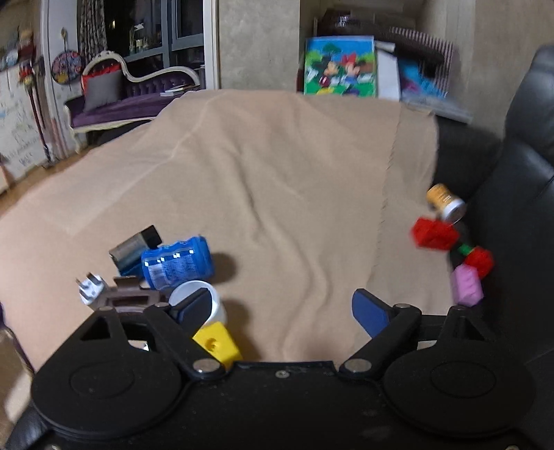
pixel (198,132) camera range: 603 millimeters
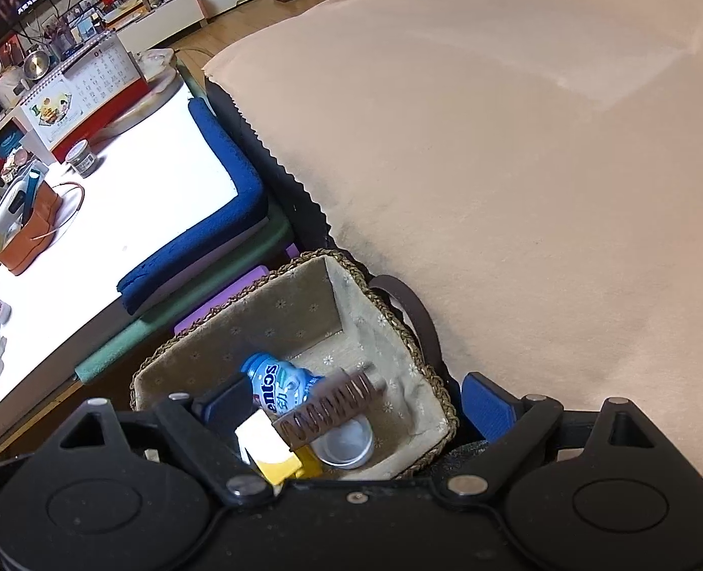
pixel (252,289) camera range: 298 millimeters
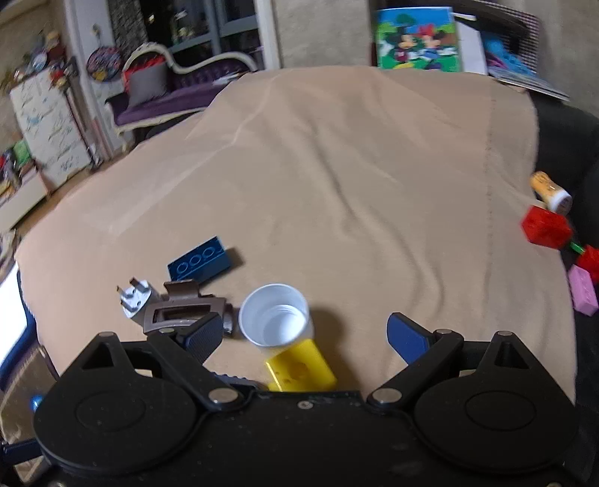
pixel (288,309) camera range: 201 millimeters
